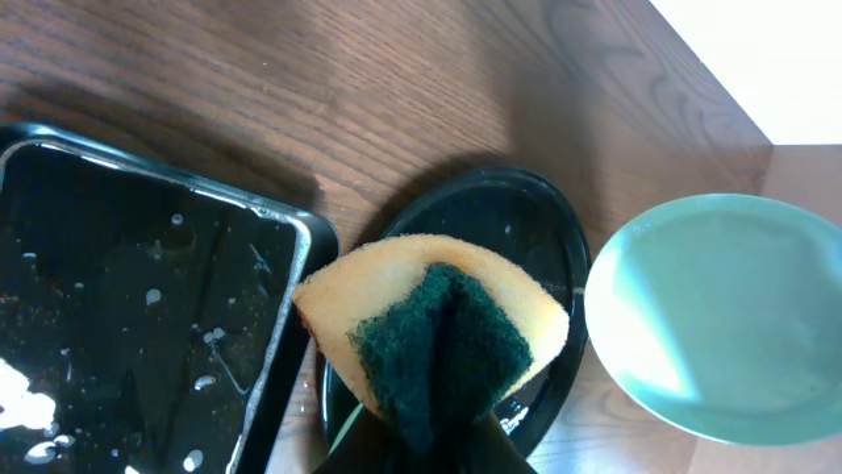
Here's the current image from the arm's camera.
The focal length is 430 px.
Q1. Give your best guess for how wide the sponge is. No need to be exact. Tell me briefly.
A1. Something like 38 millimetres.

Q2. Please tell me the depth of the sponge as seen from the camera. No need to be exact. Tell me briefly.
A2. 75 millimetres, roughly.

